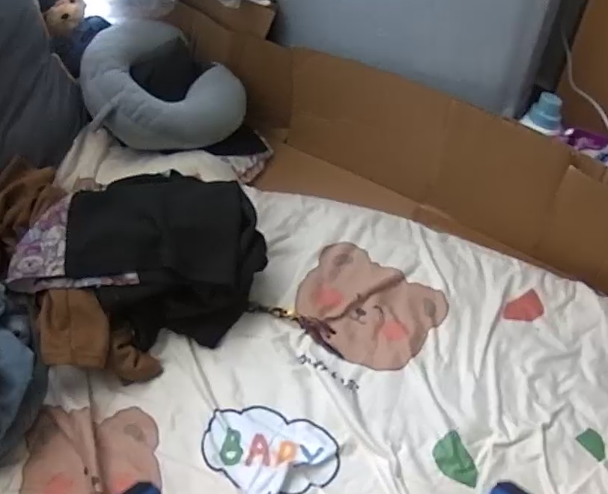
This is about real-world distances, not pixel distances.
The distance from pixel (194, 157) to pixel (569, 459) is 72 cm.
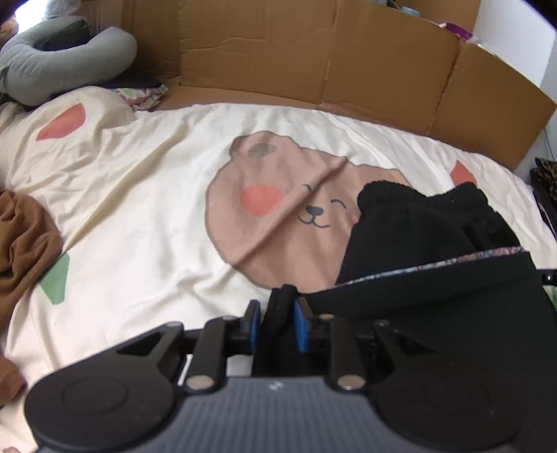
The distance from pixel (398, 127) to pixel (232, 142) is 33 cm.
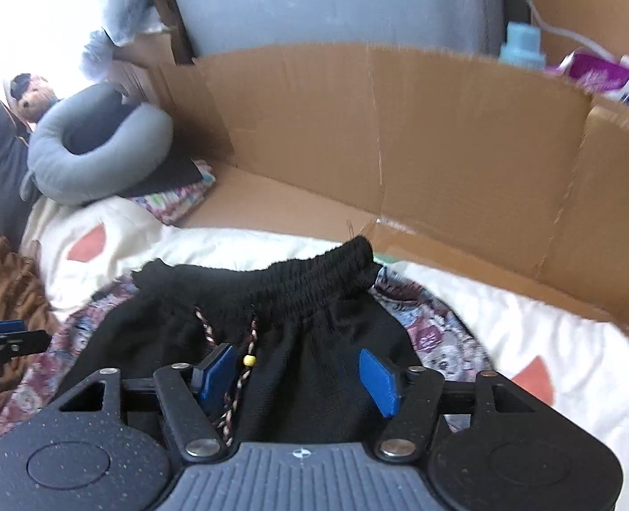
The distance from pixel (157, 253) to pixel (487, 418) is 43 cm.
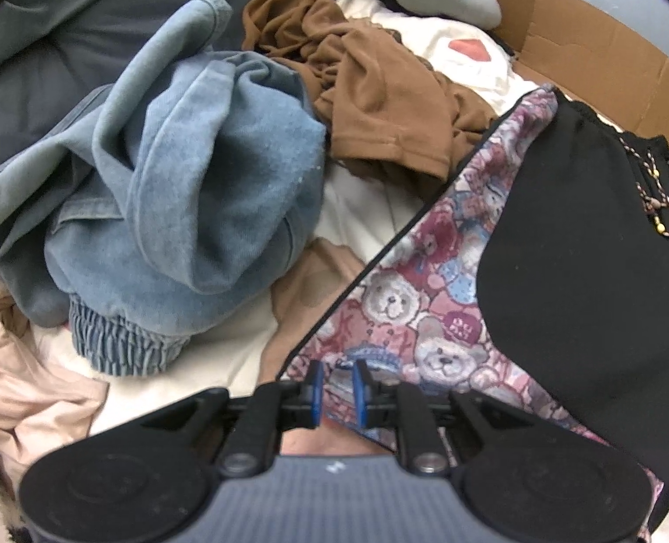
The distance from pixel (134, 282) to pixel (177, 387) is 6 cm.
